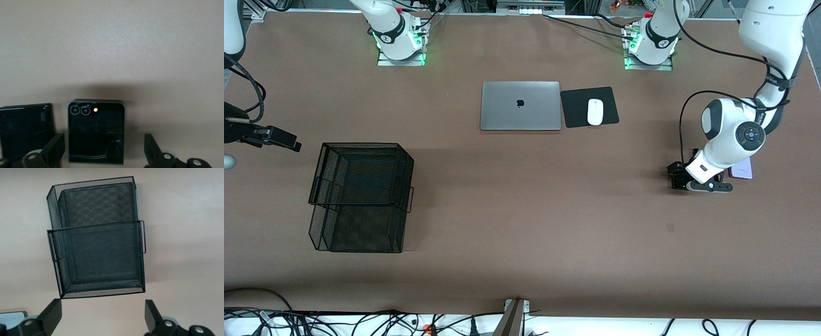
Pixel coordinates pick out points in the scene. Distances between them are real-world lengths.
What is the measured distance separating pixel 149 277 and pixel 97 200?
34.1 cm

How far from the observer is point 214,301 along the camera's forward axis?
0.553m

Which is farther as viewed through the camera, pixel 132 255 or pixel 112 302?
pixel 112 302

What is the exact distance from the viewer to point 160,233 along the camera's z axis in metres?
0.511

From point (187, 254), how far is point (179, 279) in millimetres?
102

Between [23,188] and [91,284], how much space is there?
16.36 inches

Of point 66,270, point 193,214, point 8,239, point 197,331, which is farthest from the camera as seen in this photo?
point 8,239

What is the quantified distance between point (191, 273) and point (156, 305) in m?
0.185

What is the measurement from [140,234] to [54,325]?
30.1 centimetres

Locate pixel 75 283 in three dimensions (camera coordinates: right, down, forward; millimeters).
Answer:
(-129, 112, 509)

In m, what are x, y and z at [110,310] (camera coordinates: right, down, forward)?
(-0.007, 0.236, 0.577)

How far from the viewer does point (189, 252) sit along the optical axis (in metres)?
0.519

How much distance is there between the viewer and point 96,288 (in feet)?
1.403

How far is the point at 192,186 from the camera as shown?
476mm

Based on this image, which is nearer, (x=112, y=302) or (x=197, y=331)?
(x=197, y=331)

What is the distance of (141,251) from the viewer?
0.389m

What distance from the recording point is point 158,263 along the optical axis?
0.533m

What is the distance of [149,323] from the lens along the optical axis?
0.130 m

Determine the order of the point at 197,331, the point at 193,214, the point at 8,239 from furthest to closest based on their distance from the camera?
the point at 8,239 → the point at 193,214 → the point at 197,331

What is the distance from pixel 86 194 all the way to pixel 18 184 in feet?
0.799

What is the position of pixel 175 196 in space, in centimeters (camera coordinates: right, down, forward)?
(21.8, -19.3, 48.4)

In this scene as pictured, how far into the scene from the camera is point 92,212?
50.5 centimetres

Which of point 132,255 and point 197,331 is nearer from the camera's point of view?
point 197,331
